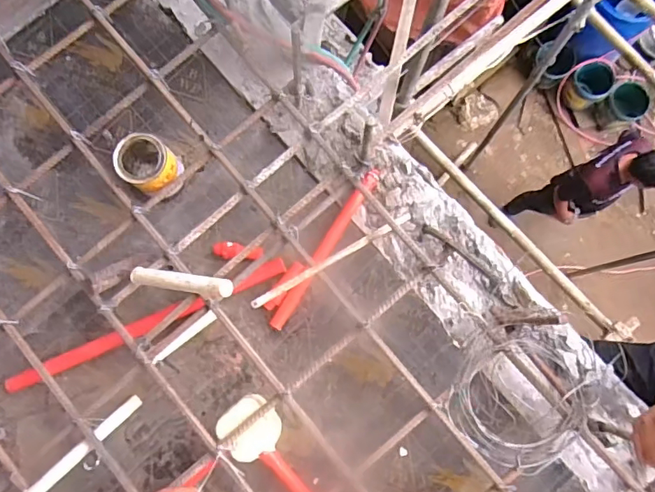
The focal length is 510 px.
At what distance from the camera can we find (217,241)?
34.90 inches

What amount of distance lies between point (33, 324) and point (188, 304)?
0.293 meters

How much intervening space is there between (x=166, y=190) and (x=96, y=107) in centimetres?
23.9

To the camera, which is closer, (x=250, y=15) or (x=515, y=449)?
(x=515, y=449)

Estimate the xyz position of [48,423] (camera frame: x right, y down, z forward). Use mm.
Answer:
(-466, 296, 845)

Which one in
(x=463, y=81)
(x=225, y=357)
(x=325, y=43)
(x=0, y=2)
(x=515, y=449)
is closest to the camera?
(x=515, y=449)

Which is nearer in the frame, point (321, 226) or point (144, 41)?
point (321, 226)

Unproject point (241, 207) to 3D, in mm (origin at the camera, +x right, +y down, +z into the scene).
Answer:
(-150, -67, 885)

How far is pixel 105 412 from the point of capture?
804 millimetres

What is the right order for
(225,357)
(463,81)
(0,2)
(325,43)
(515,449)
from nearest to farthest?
(515,449)
(225,357)
(0,2)
(463,81)
(325,43)

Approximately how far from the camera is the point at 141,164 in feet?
2.950

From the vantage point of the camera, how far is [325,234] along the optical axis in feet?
2.816

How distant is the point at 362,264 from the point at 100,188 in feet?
1.617

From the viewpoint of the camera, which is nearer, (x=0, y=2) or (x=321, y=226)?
(x=321, y=226)

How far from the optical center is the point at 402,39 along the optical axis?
6.659 ft

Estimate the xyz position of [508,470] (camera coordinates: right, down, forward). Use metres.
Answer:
(0.267, 0.331, 0.746)

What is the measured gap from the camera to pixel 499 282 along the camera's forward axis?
2.766 feet

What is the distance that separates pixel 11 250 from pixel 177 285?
379mm

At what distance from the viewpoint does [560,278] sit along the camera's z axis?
2175mm

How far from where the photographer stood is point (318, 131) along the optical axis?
2.788ft

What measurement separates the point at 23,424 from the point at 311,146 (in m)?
0.679

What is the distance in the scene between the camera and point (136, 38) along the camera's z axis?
3.127 ft

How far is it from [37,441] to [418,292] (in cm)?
67.9
